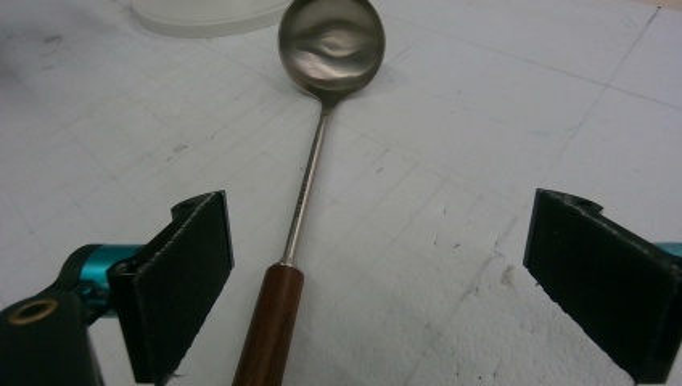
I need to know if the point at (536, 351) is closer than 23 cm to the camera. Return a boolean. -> True
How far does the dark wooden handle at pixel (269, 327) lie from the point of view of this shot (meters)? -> About 0.135 m.
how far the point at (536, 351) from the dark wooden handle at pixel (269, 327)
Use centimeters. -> About 10.2 cm.
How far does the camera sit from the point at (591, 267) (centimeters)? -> About 7.2 cm.
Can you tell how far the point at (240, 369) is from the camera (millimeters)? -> About 128 mm.
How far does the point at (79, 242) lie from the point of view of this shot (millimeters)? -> About 182 mm.
